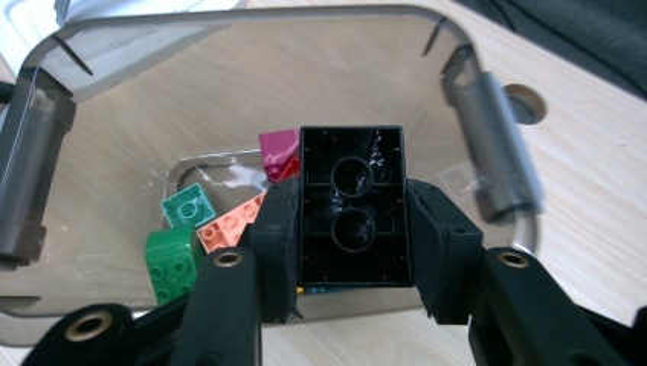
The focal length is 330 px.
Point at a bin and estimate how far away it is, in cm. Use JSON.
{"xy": [157, 90], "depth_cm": 32.0}
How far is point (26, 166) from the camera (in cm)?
15.7
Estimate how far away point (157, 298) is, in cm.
22.2
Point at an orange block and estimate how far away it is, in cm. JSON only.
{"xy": [218, 234], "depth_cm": 24.1}
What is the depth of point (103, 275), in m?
0.252
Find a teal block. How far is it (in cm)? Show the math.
Pixel: (186, 209)
Endpoints: (168, 221), (206, 199)
Span in pixels = √((206 − 168)² + (221 − 199)²) = 44 px
Physical span ≈ 3.1 cm
Depth = focal length × physical span ÷ span in pixels = 330 × 3.1 ÷ 44 = 23.2 cm
